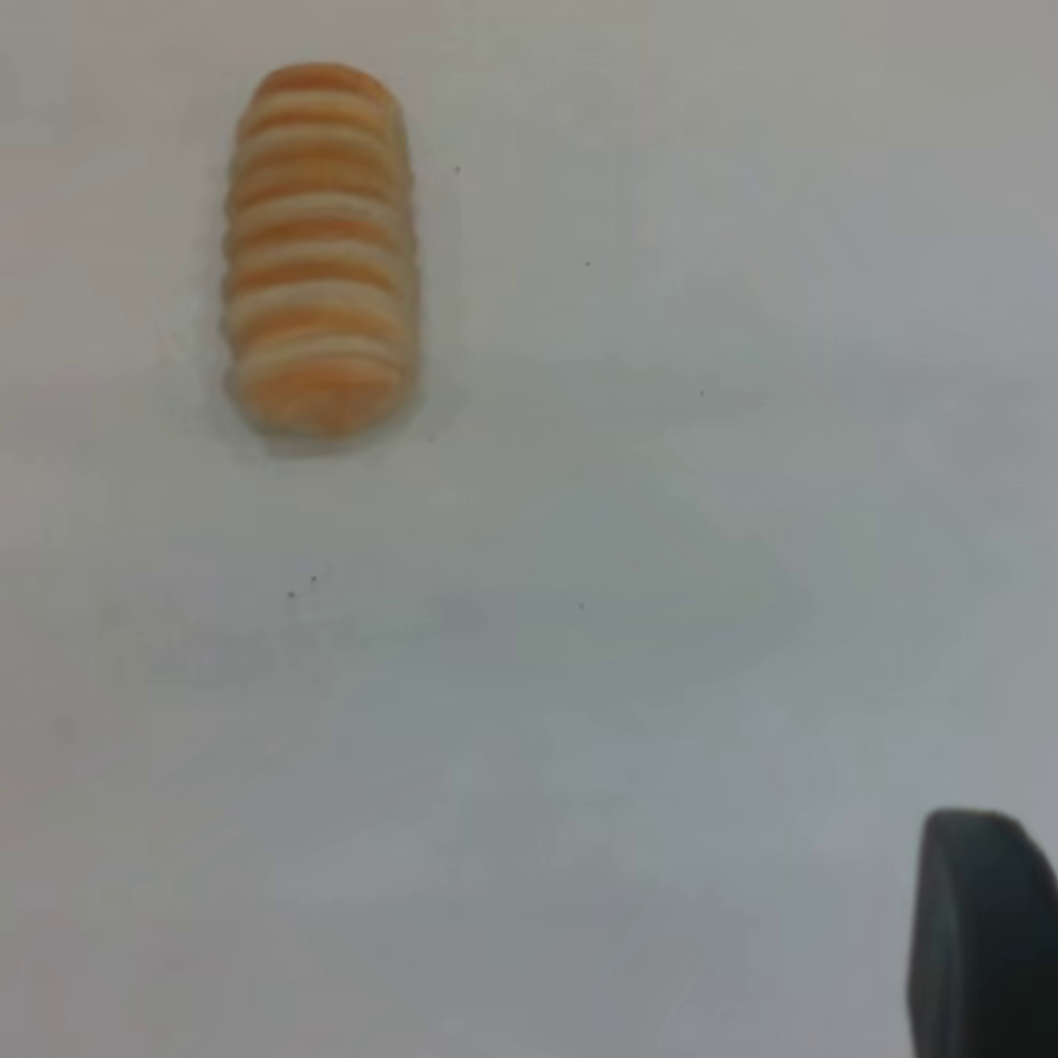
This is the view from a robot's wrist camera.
From the viewpoint of this photo, the bread is 0.463 meters away.
Side to side, the width of the bread is about 0.064 meters.
